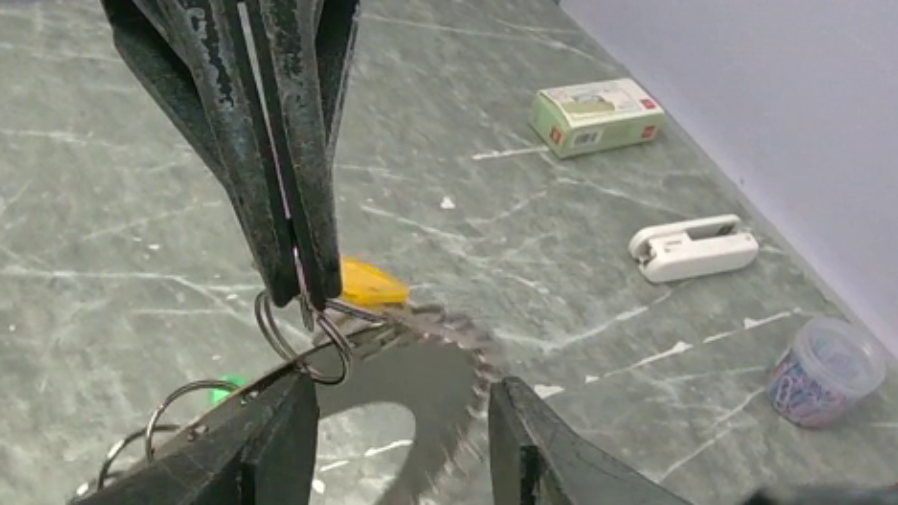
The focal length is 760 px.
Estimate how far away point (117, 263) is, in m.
0.495
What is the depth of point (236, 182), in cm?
11.7
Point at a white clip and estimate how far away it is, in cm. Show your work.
Location: (695, 245)
Opposite edges: (689, 220), (698, 277)
Apparent size = √((698 − 689)² + (277 − 220)²) = 58 px
Actual size ≈ 4.6 cm
Depth = focal length × actual size / apparent size = 760 × 4.6 / 58 = 60.3 cm
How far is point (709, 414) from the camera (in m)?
0.515
